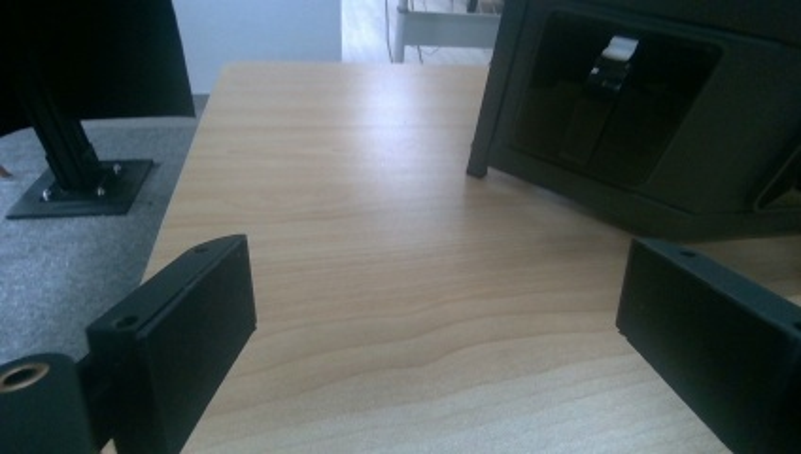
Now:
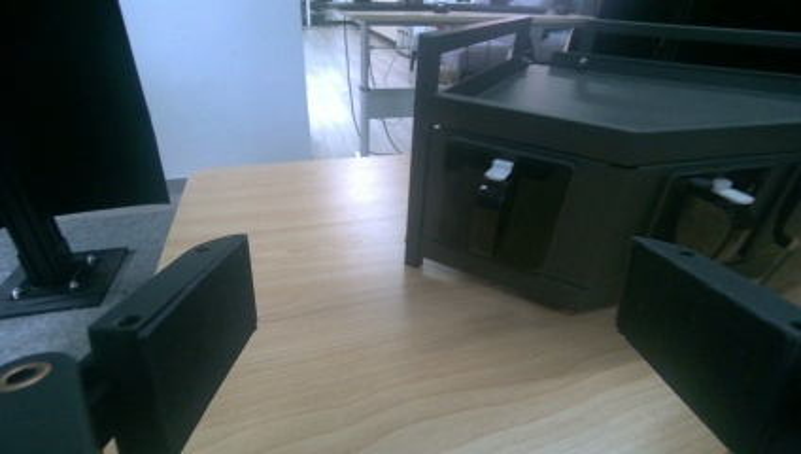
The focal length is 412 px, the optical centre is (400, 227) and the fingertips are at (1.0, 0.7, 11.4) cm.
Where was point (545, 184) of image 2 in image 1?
[675, 71]
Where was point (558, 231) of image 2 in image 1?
[676, 137]
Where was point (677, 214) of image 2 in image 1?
out of view
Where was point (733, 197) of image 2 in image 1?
out of view
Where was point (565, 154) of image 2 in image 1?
[714, 29]
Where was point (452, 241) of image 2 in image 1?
[532, 146]
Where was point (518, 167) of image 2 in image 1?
[644, 47]
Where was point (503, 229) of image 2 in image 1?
[606, 131]
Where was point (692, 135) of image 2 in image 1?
out of view
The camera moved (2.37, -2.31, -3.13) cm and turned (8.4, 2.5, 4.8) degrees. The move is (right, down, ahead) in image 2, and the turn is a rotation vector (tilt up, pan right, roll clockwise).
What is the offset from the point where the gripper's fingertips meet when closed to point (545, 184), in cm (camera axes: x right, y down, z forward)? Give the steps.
In image 1: (675, 71)
Lens distortion: small
Without the rotation = (675, 71) rotated by (-8.4, -2.5, -4.8) degrees = (628, 120)
Shift in x = 628 - 545 = 83 px
Pixels from centre = 628 - 400 = 228 px
Depth = (focal length * move right - pixels from centre * move ahead) / shift = (412 * 2.37 - 228 * (-3.13)) / 83 = (976.44 - (-713.64)) / 83 = 1690.08 / 83 = 20.4 cm
Right of the camera = (x - centre x) * depth / focal length = (545 - 400) * 20.4 / 412 = 7.2 cm
Down from the camera = (y - centre y) * depth / focal length = (184 - 227) * 20.4 / 412 = -2.1 cm
Offset = (right, down, depth) - fingertips = (7.2, -2.1, 20.4) - (1.0, 0.7, 11.4) = (6.2, -2.8, 9.0) cm
Between the fingers? no
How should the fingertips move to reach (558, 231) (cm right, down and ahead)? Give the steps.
In image 1: (676, 137)
Lens distortion: small
Without the rotation = (676, 137) rotated by (-8.4, -2.5, -4.8) degrees = (639, 180)
Shift in x = 639 - 558 = 81 px
Pixels from centre = 639 - 400 = 239 px
Depth = (focal length * move right - pixels from centre * move ahead) / shift = (412 * 2.37 - 239 * (-3.13)) / 81 = (976.44 - (-748.07)) / 81 = 1724.51 / 81 = 21.3 cm
Right of the camera = (x - centre x) * depth / focal length = (558 - 400) * 21.3 / 412 = 8.2 cm
Down from the camera = (y - centre y) * depth / focal length = (231 - 227) * 21.3 / 412 = 0.2 cm
Offset = (right, down, depth) - fingertips = (8.2, 0.2, 21.3) - (1.0, 0.7, 11.4) = (7.2, -0.5, 9.9) cm
Between the fingers? no
